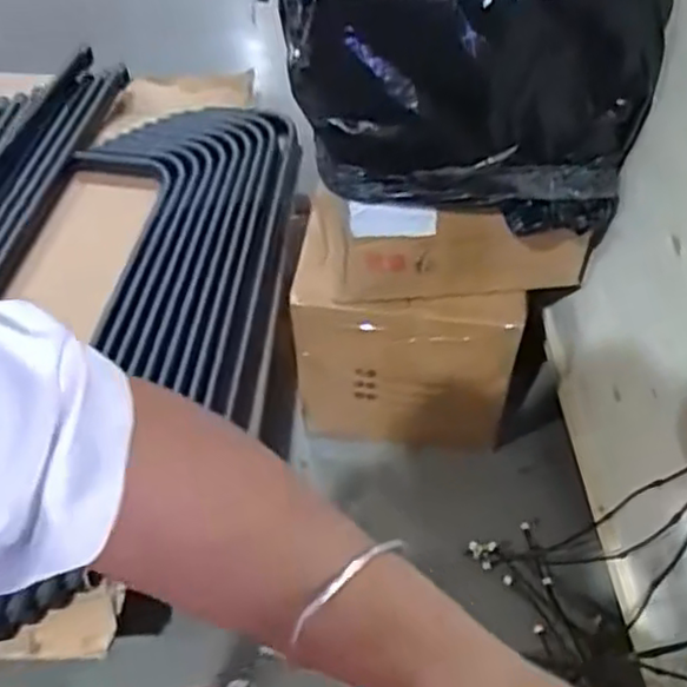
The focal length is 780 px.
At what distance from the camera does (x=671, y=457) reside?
32.67 inches

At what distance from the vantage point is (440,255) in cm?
96.0

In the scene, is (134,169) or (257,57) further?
(257,57)

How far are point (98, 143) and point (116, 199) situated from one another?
0.341ft

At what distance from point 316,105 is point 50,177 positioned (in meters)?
0.867

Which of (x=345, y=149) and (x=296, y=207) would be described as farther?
(x=296, y=207)

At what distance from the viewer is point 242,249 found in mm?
1502

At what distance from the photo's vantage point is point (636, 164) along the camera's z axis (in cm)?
89.0

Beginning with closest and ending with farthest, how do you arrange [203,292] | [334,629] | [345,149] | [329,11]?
1. [334,629]
2. [329,11]
3. [345,149]
4. [203,292]

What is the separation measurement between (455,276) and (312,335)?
234 mm

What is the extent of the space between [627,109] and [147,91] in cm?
117.7

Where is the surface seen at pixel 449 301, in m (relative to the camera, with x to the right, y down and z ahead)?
(0.142, -0.056, 1.022)

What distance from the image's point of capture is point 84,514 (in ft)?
0.933

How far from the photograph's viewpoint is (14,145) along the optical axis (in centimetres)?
156.0

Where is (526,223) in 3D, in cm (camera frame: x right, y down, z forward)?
(21.9, -14.3, 91.0)

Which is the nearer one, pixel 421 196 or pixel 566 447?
pixel 421 196

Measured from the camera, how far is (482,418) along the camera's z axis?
1.130m

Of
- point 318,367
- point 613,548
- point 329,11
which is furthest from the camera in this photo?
point 318,367

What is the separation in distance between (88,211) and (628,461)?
3.577 feet

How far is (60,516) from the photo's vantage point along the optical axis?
0.282 metres

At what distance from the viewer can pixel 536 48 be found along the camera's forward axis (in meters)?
0.748

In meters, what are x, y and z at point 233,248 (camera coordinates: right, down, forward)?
(-0.201, -0.178, 1.507)

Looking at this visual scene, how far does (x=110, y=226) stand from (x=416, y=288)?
77.1cm
